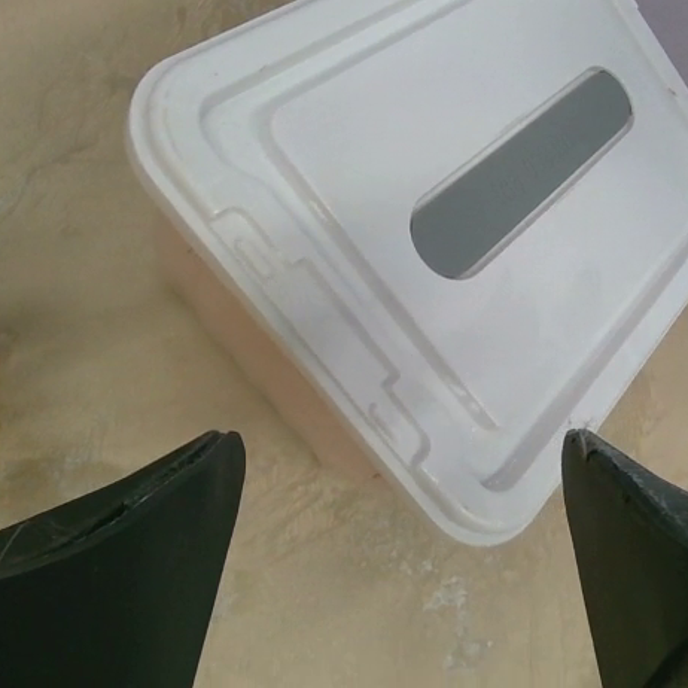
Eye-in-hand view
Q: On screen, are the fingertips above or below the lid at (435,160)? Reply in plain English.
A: The fingertips appear below the lid at (435,160) in the picture.
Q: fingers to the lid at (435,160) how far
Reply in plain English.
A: The gap from the gripper tips to the lid at (435,160) is around 14 cm.
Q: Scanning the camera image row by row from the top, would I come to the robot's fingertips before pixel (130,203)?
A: No.
